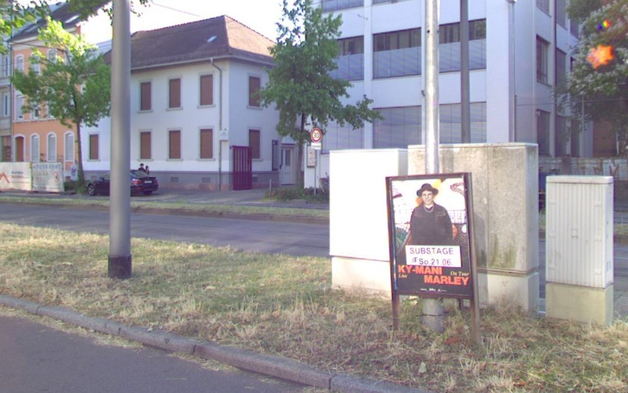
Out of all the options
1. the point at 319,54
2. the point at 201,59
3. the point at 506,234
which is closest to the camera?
the point at 506,234

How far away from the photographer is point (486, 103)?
2776 centimetres

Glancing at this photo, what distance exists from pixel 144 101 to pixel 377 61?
17.7m

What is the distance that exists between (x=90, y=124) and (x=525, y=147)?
36.0 metres

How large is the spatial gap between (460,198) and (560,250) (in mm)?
1265

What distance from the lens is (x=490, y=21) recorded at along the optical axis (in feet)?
90.2

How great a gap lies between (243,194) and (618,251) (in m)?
31.5

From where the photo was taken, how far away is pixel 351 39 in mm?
31915

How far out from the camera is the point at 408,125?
3015 centimetres

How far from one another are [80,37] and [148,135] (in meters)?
10.6

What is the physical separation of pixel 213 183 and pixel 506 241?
33098mm

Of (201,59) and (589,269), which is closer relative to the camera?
(589,269)

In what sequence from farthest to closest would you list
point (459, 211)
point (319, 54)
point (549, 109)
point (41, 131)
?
point (41, 131)
point (549, 109)
point (319, 54)
point (459, 211)

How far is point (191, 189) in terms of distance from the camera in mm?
38499

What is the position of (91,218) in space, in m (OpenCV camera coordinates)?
(-7.16, 0.68, 19.87)

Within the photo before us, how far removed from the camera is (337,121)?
88.8ft

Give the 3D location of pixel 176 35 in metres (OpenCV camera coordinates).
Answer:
(-10.09, -11.42, 44.33)

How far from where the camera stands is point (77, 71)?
121 feet

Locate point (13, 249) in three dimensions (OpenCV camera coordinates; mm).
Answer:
(-4512, 770, 9271)

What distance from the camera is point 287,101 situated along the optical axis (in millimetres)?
25038

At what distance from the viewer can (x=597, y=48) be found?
78.2 feet

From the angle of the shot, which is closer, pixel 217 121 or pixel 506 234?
pixel 506 234
